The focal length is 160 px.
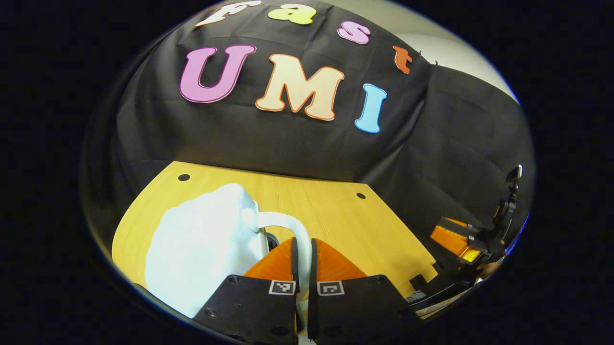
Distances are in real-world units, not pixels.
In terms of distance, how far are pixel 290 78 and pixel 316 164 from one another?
456mm

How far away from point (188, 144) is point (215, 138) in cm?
14.7

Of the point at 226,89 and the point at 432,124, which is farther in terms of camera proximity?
the point at 432,124

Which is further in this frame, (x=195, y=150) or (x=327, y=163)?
(x=327, y=163)

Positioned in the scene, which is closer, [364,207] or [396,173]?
[364,207]

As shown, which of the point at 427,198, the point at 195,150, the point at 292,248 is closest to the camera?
the point at 292,248

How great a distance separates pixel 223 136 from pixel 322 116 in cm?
41.7

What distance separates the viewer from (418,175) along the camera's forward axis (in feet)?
2.549

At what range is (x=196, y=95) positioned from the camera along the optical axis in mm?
389

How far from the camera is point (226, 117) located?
0.492m

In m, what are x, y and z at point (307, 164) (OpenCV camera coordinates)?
(0.001, -0.066, 0.722)

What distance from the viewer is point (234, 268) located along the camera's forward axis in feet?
0.338

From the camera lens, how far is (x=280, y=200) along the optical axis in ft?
1.820

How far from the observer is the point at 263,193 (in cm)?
56.2

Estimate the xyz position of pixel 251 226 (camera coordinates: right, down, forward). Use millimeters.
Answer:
(-57, 58, 141)

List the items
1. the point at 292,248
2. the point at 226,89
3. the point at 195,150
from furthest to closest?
the point at 195,150
the point at 226,89
the point at 292,248

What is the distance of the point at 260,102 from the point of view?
493 mm

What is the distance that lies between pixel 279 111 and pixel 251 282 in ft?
1.950

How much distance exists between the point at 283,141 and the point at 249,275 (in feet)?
1.973

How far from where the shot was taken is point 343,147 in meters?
0.707

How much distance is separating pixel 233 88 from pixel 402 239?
929mm

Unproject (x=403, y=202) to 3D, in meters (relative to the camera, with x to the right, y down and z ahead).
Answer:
(0.629, 0.197, 0.849)

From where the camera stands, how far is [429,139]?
69.1 cm
